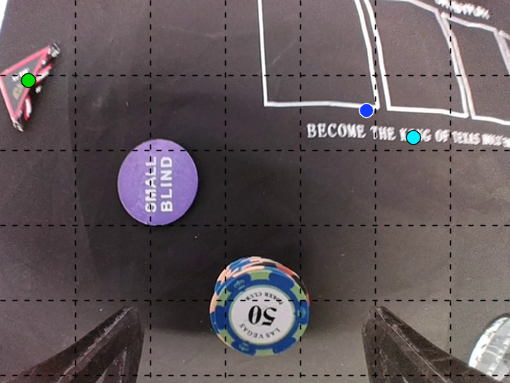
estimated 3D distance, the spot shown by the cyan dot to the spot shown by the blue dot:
3.6 centimetres
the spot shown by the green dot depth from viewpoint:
14.3 centimetres
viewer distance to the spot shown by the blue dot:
14.8 centimetres
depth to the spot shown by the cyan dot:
14.6 centimetres
